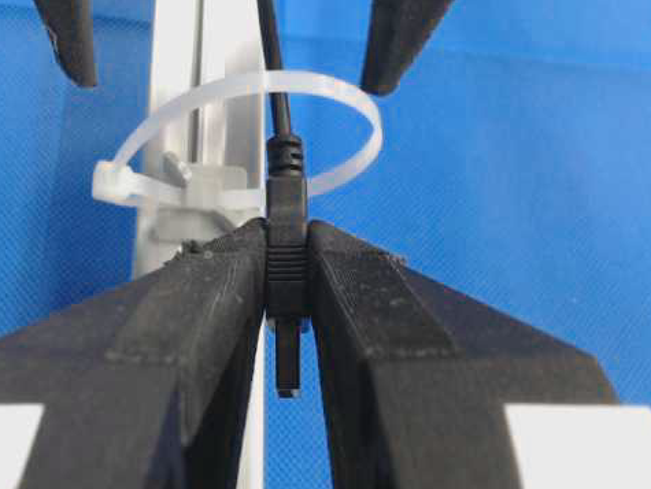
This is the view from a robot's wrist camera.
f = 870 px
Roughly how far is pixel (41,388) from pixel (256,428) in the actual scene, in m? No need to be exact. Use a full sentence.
The real-world distance between pixel (41,388) and pixel (256,428) is approximately 0.11 meters.
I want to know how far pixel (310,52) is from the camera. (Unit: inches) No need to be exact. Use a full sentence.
Relative to the camera, pixel (310,52) sits at a depth of 10 inches.
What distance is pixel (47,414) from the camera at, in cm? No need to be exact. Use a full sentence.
The estimated depth of pixel (47,414) from the camera is 7 centimeters.
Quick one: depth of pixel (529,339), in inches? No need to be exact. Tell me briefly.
The distance between the lens and pixel (529,339) is 3 inches.
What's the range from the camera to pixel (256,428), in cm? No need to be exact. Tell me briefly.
Pixel (256,428) sits 17 centimeters from the camera.
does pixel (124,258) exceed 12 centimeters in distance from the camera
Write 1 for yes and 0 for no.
1
